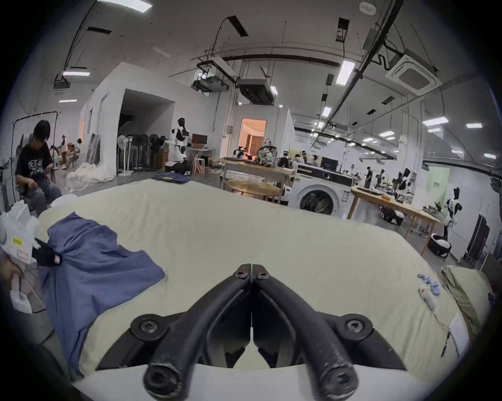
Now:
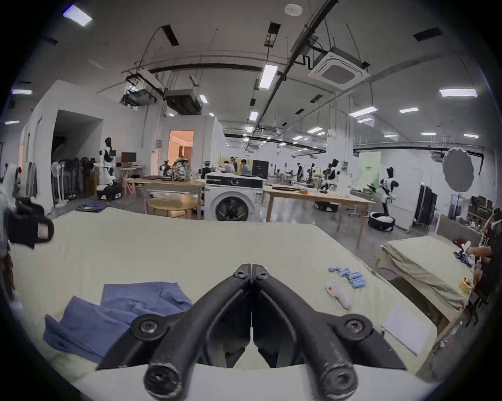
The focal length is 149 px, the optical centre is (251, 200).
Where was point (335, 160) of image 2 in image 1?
[407, 170]
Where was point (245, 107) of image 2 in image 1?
[316, 102]
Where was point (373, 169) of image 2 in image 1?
[441, 186]
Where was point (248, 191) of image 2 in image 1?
[337, 187]
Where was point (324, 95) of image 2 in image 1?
[396, 97]
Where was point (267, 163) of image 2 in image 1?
[336, 162]
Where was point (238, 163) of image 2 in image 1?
[308, 158]
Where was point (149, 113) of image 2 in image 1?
[221, 100]
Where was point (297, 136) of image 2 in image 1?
[367, 138]
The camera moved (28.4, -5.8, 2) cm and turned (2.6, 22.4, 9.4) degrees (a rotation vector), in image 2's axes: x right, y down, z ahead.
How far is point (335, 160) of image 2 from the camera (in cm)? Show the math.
In image 1: (407, 170)
Lens distortion: too large to triangulate
Depth: about 380.3 cm
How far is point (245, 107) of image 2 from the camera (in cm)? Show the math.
In image 1: (316, 102)
Lens distortion: too large to triangulate
Depth: about 793.0 cm
